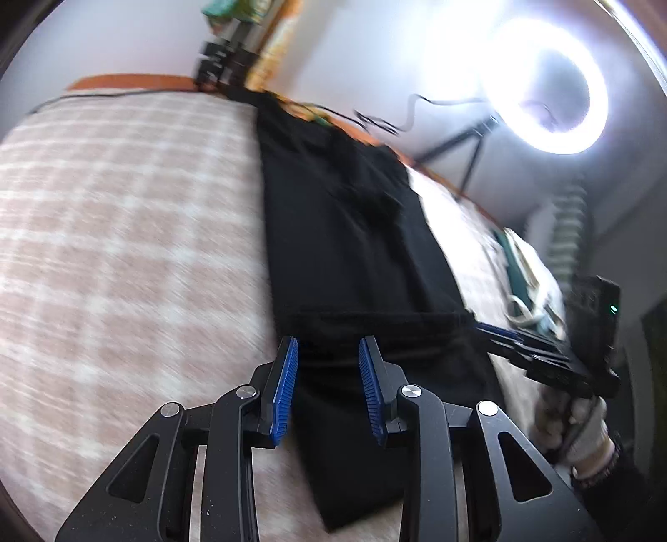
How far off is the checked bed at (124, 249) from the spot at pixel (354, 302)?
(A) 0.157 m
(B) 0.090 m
A

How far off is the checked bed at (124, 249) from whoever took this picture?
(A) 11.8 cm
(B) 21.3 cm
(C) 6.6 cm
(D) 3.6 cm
A

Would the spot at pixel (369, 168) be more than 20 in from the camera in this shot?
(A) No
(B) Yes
A

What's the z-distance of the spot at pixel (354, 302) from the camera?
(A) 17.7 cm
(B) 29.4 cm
A

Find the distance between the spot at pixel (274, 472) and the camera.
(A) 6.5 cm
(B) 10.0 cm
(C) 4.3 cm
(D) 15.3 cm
B

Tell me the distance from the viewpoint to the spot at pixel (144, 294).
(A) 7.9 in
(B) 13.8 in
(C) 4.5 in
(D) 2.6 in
C

